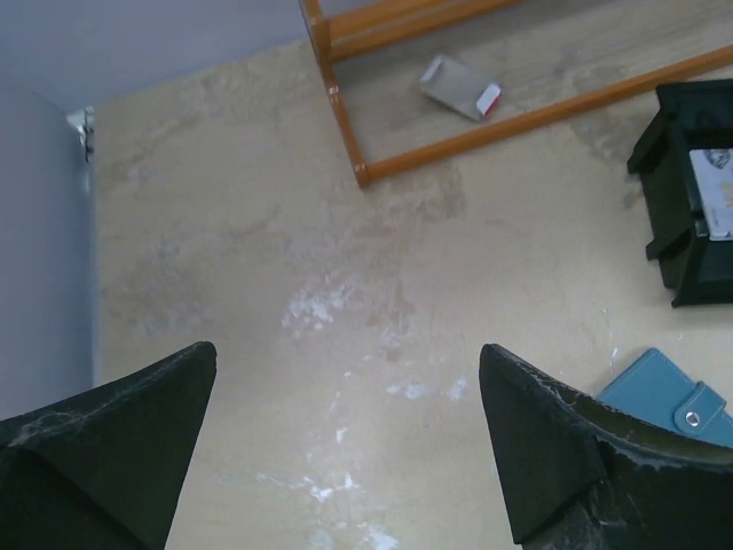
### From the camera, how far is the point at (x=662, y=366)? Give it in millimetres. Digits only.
351

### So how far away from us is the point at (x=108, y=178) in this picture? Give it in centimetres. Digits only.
51.1

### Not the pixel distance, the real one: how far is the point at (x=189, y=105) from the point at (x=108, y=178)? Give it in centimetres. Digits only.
12.7

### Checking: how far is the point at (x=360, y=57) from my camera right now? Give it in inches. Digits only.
20.4

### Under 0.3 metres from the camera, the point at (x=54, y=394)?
no

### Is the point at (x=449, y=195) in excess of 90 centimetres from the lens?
no

